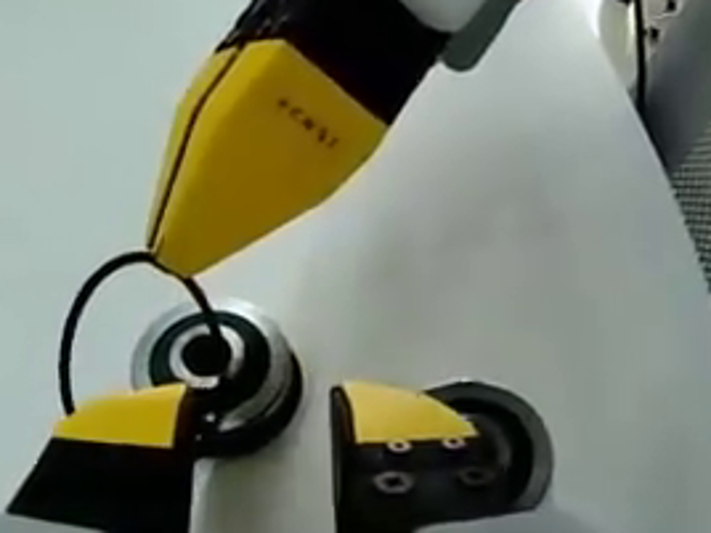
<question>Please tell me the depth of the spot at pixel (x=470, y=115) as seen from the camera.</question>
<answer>23.1cm.</answer>
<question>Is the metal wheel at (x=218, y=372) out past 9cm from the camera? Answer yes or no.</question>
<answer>Yes.</answer>
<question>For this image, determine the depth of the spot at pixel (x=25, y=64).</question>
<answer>27.3cm.</answer>
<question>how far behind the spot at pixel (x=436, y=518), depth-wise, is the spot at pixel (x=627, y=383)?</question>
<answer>6.8cm.</answer>
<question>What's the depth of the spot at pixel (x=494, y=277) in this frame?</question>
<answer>17.8cm.</answer>
